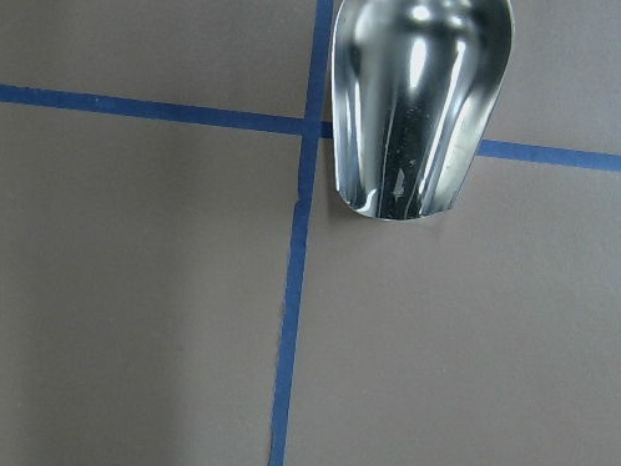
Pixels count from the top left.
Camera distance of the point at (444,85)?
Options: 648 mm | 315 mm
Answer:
315 mm
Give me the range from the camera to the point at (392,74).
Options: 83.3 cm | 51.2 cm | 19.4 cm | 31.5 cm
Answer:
31.5 cm
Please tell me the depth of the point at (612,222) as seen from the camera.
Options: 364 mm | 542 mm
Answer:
364 mm
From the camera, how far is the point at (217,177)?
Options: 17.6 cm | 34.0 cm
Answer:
34.0 cm
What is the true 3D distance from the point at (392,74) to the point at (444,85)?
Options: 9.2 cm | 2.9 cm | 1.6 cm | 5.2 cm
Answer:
2.9 cm
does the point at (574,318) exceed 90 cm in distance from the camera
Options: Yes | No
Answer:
No
